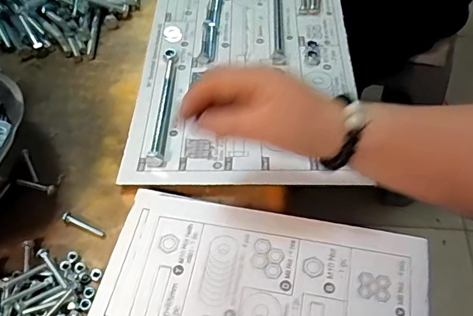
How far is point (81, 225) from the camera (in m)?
0.398
